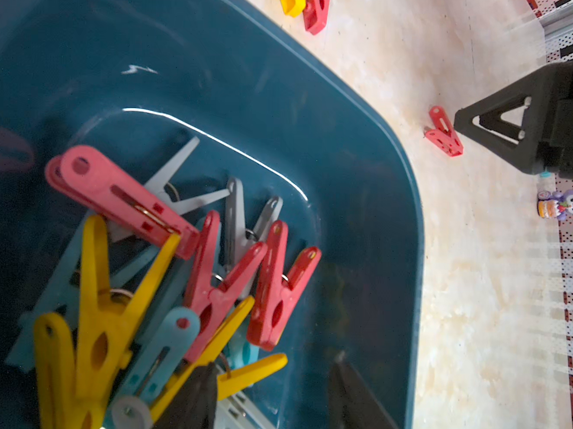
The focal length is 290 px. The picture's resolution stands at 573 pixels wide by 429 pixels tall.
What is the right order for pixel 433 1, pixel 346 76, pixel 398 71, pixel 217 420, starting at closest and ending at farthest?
1. pixel 217 420
2. pixel 346 76
3. pixel 398 71
4. pixel 433 1

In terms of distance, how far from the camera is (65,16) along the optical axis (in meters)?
0.067

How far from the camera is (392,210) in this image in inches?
5.91

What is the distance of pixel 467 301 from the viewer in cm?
31.2

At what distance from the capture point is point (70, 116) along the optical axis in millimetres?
104

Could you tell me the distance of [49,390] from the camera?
9.0cm

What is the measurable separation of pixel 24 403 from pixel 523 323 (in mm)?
511

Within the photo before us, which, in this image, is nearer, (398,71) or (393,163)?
(393,163)

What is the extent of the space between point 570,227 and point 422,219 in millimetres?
654

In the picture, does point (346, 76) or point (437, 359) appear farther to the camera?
point (437, 359)

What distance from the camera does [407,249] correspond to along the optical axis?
0.473ft

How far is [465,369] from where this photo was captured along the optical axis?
297 mm

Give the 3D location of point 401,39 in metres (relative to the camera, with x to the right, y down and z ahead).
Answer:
(0.105, -0.151, 0.274)

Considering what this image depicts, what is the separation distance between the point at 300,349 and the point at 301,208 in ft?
0.250

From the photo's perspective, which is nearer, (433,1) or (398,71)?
(398,71)

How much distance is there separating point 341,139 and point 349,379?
95 mm

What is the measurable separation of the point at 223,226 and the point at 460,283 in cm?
26.8

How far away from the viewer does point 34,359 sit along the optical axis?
89 millimetres

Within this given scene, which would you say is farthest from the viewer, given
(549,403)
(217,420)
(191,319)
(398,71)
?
(549,403)

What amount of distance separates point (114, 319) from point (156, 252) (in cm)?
2.9

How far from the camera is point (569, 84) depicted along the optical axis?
0.190 metres

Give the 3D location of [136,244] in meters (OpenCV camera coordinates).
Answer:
(-0.064, 0.012, 0.121)

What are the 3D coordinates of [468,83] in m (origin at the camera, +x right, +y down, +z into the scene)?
(0.216, -0.147, 0.360)
